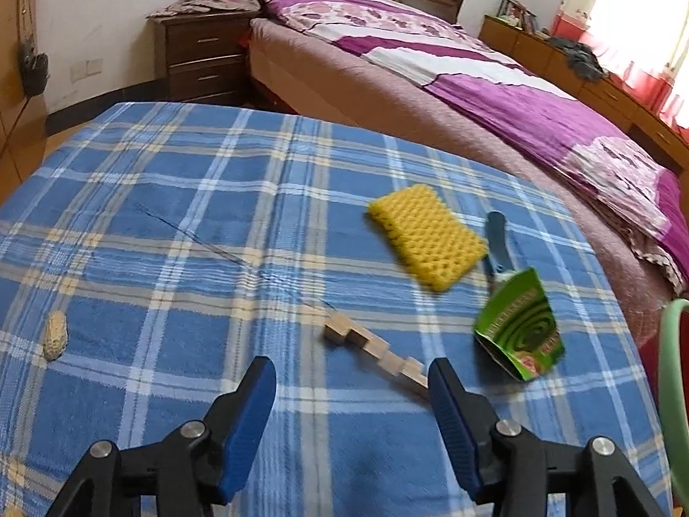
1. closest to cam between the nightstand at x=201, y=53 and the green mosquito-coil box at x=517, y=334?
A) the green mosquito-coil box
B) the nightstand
A
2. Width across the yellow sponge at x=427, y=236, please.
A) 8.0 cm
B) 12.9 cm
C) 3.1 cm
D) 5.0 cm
A
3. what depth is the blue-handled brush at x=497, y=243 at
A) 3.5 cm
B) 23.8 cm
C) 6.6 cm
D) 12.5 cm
B
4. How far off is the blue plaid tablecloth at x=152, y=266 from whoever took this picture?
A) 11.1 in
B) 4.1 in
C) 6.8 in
C
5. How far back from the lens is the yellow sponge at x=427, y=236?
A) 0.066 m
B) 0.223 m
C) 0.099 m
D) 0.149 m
B
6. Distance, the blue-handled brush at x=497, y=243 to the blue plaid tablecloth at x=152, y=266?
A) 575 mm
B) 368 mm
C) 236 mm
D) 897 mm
C
